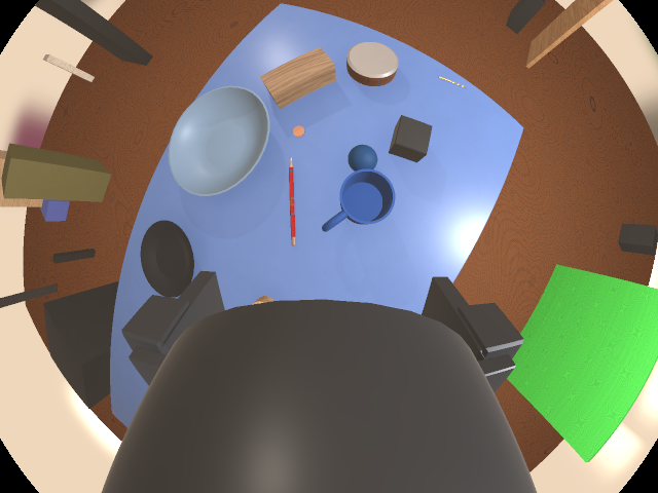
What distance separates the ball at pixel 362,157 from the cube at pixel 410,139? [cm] 7.4cm
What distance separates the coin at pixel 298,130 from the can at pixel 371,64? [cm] 16.3cm
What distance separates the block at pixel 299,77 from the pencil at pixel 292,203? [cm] 19.7cm
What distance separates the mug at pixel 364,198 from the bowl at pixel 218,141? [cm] 26.5cm
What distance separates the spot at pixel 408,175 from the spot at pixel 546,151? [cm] 175.4cm
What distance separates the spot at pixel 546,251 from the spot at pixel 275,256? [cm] 181.2cm
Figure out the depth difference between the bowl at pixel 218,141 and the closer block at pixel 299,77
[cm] 5.8cm
